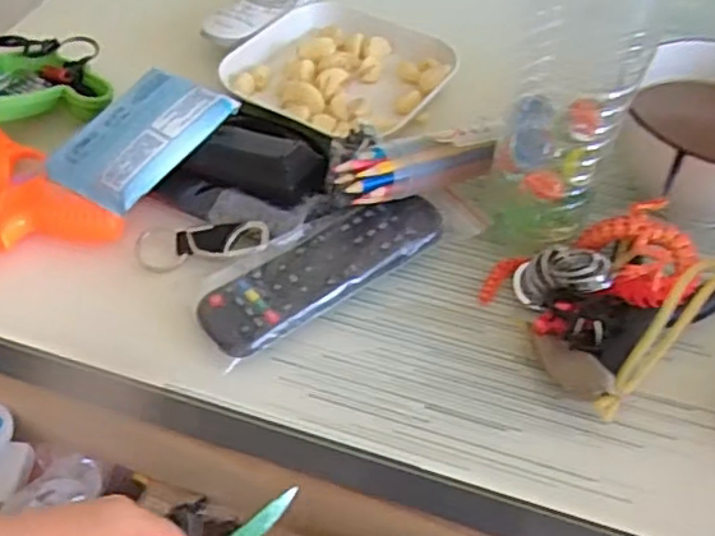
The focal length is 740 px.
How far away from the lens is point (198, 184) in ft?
1.47

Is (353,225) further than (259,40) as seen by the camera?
No

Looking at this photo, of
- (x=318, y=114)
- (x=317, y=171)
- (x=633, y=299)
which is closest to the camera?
(x=633, y=299)

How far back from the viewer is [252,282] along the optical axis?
1.302 ft

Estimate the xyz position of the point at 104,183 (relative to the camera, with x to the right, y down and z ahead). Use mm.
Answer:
(-148, -50, 424)

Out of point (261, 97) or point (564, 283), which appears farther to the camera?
point (261, 97)

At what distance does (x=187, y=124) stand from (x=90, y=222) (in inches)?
3.24

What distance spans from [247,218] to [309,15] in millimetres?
226

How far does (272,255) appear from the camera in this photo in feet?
1.34

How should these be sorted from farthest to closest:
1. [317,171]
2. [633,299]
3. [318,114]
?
[318,114] > [317,171] > [633,299]

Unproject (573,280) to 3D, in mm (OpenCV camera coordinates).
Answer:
(116, 7, 404)

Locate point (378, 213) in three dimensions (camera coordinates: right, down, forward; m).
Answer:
(0.012, -0.032, 0.433)

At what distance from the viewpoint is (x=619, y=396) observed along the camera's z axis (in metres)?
0.36

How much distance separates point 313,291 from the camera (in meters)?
0.39

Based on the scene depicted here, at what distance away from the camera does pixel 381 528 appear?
1.662ft

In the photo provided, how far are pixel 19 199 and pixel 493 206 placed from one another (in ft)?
0.92

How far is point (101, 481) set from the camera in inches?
20.88

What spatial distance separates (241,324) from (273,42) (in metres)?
0.26

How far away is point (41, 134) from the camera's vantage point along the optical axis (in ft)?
1.61

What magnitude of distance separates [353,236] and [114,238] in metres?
0.14

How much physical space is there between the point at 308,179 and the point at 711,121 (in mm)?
252

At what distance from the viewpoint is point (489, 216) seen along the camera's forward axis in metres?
0.44
